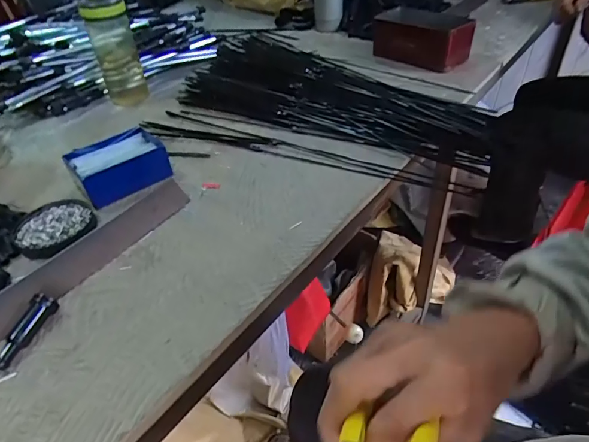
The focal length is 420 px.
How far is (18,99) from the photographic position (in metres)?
0.739

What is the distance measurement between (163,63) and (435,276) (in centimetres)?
88.5

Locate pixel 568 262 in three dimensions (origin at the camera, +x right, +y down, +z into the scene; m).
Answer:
(0.214, 0.032, 0.327)

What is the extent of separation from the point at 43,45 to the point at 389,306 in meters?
1.031

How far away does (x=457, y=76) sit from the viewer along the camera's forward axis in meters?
0.762

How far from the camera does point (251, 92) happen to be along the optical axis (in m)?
0.721

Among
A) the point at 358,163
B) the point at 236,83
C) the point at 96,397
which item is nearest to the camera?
the point at 96,397

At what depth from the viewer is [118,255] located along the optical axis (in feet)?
1.484

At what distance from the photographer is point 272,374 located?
1028 mm

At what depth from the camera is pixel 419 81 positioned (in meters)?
0.750

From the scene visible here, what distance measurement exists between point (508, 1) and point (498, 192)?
42.8cm

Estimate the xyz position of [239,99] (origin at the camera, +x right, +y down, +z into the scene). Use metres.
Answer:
(-0.095, -0.210, 0.724)

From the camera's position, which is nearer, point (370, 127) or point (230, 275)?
point (230, 275)

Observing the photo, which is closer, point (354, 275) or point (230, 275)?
point (230, 275)

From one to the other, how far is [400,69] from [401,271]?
52.4 centimetres

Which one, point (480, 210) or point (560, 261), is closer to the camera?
point (560, 261)

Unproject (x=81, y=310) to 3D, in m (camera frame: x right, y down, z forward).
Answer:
(-0.201, 0.085, 0.396)

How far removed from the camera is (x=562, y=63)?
4.557 ft

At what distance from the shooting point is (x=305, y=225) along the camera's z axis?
1.523 ft

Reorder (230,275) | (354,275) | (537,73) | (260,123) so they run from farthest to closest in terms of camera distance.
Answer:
(537,73), (354,275), (260,123), (230,275)

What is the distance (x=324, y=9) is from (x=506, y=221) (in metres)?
0.826

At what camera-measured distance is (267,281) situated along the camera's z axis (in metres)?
0.407

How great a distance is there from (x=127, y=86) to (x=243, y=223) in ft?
1.582
